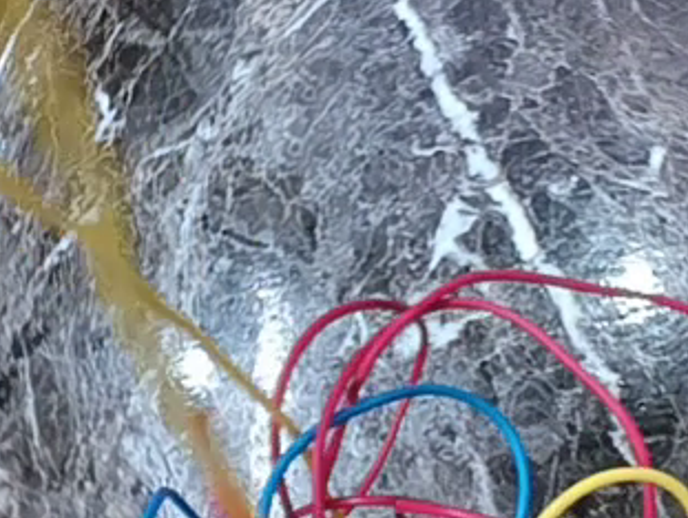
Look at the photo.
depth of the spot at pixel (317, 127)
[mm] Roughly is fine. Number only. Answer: 223
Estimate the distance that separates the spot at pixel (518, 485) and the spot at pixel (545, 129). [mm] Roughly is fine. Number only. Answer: 94
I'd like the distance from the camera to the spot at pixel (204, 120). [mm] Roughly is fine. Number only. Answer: 242
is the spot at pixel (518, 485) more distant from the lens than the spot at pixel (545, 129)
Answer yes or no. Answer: no
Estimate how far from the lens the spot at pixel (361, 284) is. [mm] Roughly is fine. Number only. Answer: 192
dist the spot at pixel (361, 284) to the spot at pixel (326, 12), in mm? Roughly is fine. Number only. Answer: 106
